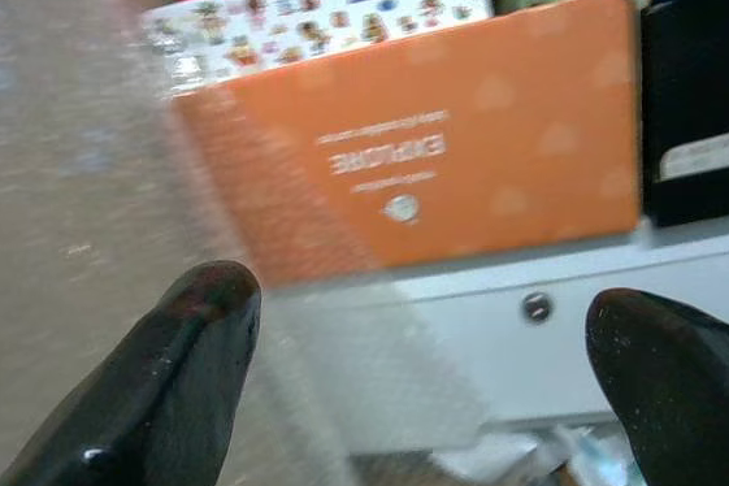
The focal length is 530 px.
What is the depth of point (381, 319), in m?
0.374
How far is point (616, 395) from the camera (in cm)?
9.2
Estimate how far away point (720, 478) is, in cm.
6.5
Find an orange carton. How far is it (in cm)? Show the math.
Pixel: (473, 139)
Opposite edges: (398, 40), (450, 258)
Size in pixels = √((450 - 398)² + (258 - 40)²) = 224 px
Actual size ≈ 13.5 cm
Distance from the camera = focal length · actual size / size in pixels = 530 · 13.5 / 224 = 31.9 cm
